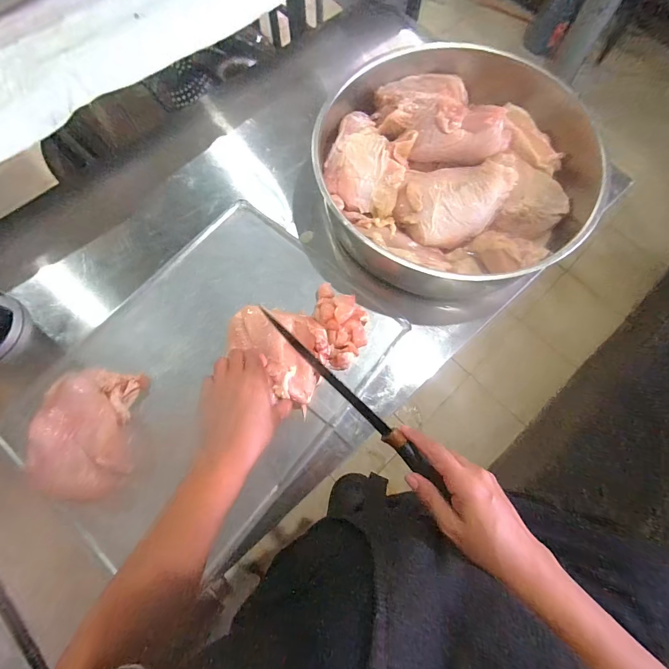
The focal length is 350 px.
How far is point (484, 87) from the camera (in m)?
0.450
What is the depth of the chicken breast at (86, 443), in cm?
42.3
